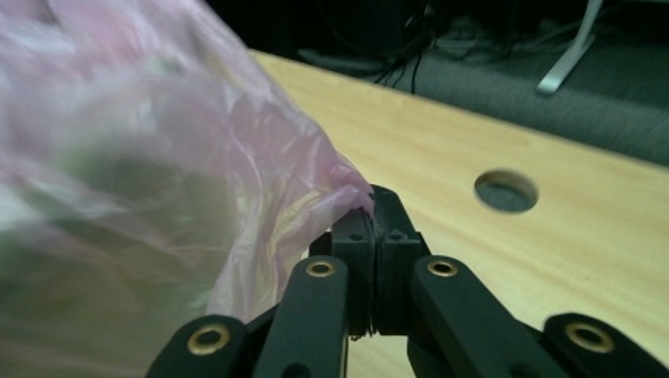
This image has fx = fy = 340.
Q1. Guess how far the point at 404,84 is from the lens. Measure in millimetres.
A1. The point at 404,84 sits about 1546 mm away.

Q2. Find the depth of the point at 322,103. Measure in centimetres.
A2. I'd estimate 40.4 cm.

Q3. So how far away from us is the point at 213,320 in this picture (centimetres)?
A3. Close to 6.0 cm.

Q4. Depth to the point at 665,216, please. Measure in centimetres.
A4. Estimated at 25.1 cm.

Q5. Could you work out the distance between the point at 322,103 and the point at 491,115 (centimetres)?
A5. Straight line: 113.1 cm.

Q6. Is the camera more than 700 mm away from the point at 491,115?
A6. yep

